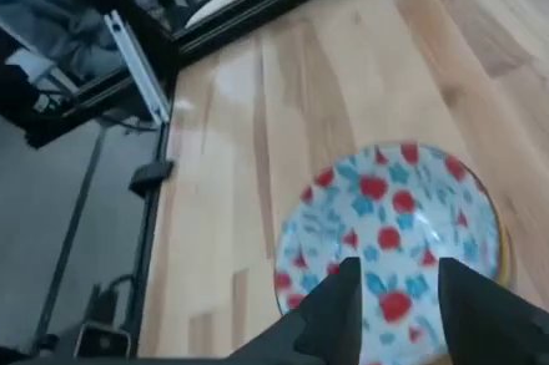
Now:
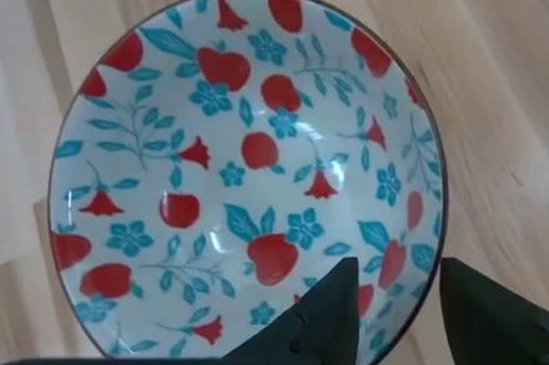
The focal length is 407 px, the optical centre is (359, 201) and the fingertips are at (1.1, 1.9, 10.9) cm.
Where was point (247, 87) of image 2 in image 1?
[384, 198]
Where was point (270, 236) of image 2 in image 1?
[393, 293]
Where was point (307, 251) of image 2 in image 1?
[417, 301]
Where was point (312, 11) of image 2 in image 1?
[423, 152]
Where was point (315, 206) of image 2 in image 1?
[423, 272]
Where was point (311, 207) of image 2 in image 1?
[421, 273]
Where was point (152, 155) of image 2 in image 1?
[327, 236]
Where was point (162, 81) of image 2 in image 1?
[339, 194]
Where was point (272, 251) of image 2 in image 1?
[395, 303]
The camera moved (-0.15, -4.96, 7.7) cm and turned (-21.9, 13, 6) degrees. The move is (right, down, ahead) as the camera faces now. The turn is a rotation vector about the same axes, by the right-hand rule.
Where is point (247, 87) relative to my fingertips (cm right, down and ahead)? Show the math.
Match in image 1: (384, 198)
Lens distortion: small
Corrected for the turn = (384, 198) rotated by (21.9, -13, -6) degrees = (279, 35)
Shift in y = 35 - 87 = -52 px
Pixels from centre = 35 - 201 = -166 px
Depth = (focal length · move down - pixels from centre · move ahead) / shift = (407 · (-4.96) - (-166) · 7.7) / (-52) = (-2018.72 - (-1278.2)) / (-52) = -740.52 / (-52) = 14.2 cm
Right of the camera = (x - centre x) · depth / focal length = (247 - 359) · 14.2 / 407 = -3.9 cm
Down from the camera = (y - centre y) · depth / focal length = (87 - 201) · 14.2 / 407 = -4.0 cm
Offset = (right, down, depth) - fingertips = (-3.9, -4.0, 14.2) - (1.1, 1.9, 10.9) = (-5.0, -5.9, 3.3) cm
Would the fingertips close on that exact spot? no
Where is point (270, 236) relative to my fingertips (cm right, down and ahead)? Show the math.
Match in image 1: (393, 293)
Lens distortion: small
Corrected for the turn = (393, 293) rotated by (21.9, -13, -6) degrees = (300, 136)
Shift in y = 136 - 236 = -100 px
Pixels from centre = 136 - 201 = -65 px
Depth = (focal length · move down - pixels from centre · move ahead) / shift = (407 · (-4.96) - (-65) · 7.7) / (-100) = (-2018.72 - (-500.5)) / (-100) = -1518.22 / (-100) = 15.2 cm
Right of the camera = (x - centre x) · depth / focal length = (270 - 359) · 15.2 / 407 = -3.3 cm
Down from the camera = (y - centre y) · depth / focal length = (236 - 201) · 15.2 / 407 = 1.3 cm
Offset = (right, down, depth) - fingertips = (-3.3, 1.3, 15.2) - (1.1, 1.9, 10.9) = (-4.4, -0.6, 4.3) cm
Would the fingertips close on that exact spot? no
